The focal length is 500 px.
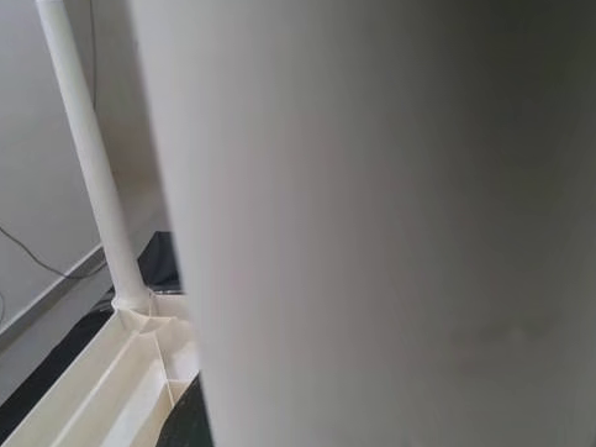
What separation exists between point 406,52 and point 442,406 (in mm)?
42

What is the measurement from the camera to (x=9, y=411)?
1.667 ft

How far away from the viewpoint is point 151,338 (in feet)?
1.808

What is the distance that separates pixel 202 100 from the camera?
0.183ft

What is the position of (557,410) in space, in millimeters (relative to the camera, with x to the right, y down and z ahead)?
(33, 24, 62)

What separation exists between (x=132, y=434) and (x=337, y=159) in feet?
1.519

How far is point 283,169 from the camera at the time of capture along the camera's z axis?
0.055 metres

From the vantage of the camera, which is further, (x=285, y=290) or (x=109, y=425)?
(x=109, y=425)

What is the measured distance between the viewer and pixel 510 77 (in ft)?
0.167

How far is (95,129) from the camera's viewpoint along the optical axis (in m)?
0.519

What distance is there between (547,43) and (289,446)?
5.7 cm

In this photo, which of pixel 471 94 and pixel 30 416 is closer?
pixel 471 94

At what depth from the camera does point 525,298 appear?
56 mm

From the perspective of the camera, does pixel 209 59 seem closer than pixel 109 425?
Yes

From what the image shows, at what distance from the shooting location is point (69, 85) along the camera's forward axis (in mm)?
478

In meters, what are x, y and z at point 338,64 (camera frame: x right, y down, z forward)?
(0.004, -0.016, 0.052)

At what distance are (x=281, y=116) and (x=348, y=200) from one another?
0.011m

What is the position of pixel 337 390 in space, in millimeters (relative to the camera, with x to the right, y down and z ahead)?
(5, 21, 61)

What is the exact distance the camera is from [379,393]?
0.199 feet

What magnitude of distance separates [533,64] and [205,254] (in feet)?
0.139

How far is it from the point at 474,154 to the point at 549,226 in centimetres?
1.2
